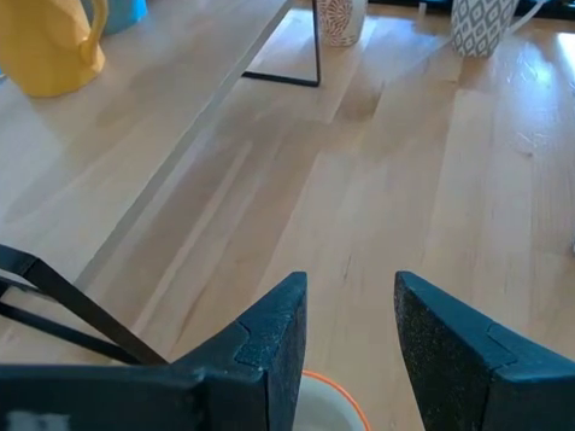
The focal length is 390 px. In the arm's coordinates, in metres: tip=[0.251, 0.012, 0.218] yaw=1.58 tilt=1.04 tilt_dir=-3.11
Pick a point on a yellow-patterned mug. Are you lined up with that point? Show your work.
Yellow-patterned mug: pixel (33, 31)
Where the gripper would land if lowered vertically: (342, 406)
Offset right in the picture ~ -0.210 m
Offset up in the picture ~ 0.219 m
Picture right, in the arm's axes = (cos(yaw), sin(yaw)) = (cos(1.58), sin(1.58)) = (-0.009, 1.000)
Picture up, in the arm's axes = (-sin(yaw), cos(yaw)) = (-1.000, -0.009)
Move = offset right * picture right + offset up * picture up = -0.210 * (-0.009, 1.000) + 0.219 * (-1.000, -0.009) = (-0.217, -0.212) m
Goal = tip + move = (0.251, 0.012) + (-0.217, -0.212) = (0.034, -0.200) m
Length of the move = sqrt((-0.217)**2 + (-0.212)**2) = 0.303 m
Lined up (within 0.02 m)? 0.303 >= 0.02, so no
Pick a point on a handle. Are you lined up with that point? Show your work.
Handle: pixel (88, 48)
Where the gripper would land if lowered vertically: (342, 406)
Offset right in the picture ~ -0.190 m
Offset up in the picture ~ 0.241 m
Picture right, in the arm's axes = (cos(yaw), sin(yaw)) = (cos(1.58), sin(1.58)) = (-0.009, 1.000)
Picture up, in the arm's axes = (-sin(yaw), cos(yaw)) = (-1.000, -0.009)
Move = offset right * picture right + offset up * picture up = -0.190 * (-0.009, 1.000) + 0.241 * (-1.000, -0.009) = (-0.239, -0.192) m
Goal = tip + move = (0.251, 0.012) + (-0.239, -0.192) = (0.012, -0.180) m
Length of the move = sqrt((-0.239)**2 + (-0.192)**2) = 0.307 m
Lined up (within 0.02 m)? 0.307 >= 0.02, so no
